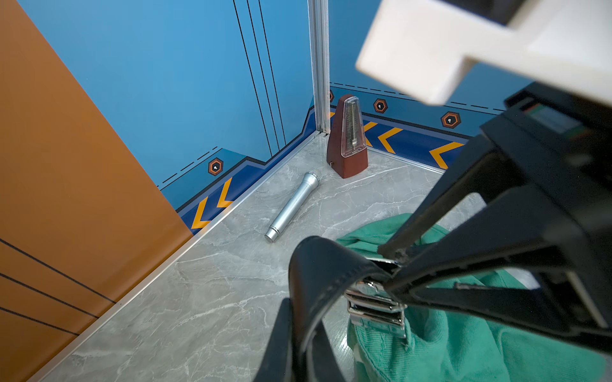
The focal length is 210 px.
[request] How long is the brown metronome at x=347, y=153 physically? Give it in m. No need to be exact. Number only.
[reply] 0.21
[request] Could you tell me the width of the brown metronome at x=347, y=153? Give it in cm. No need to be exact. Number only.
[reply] 10
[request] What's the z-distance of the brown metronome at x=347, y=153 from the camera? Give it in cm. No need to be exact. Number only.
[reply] 60
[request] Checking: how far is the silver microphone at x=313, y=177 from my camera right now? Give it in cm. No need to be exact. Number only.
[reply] 59
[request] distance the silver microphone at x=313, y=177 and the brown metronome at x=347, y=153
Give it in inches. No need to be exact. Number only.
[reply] 5
